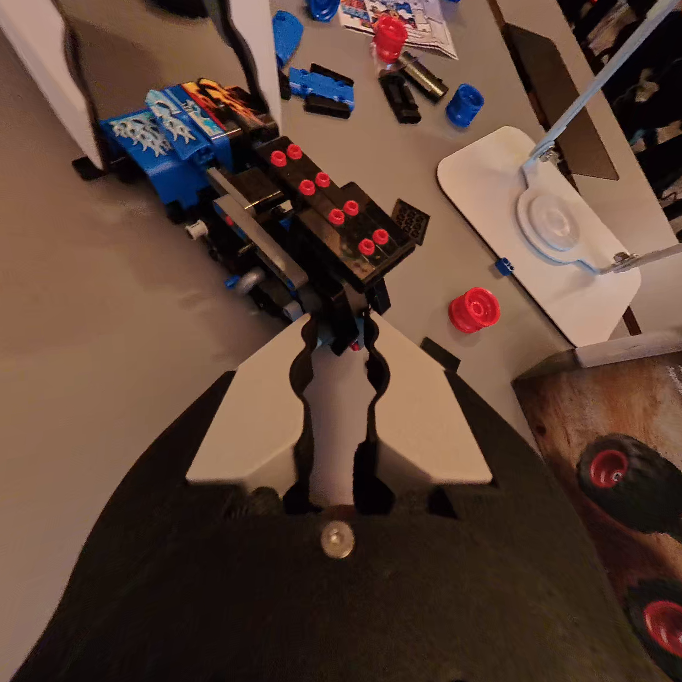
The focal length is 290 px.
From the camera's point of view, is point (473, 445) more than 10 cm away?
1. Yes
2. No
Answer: 2
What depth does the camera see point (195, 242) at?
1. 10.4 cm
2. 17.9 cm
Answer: 2
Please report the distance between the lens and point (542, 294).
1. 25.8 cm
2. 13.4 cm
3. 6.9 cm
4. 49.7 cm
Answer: 1
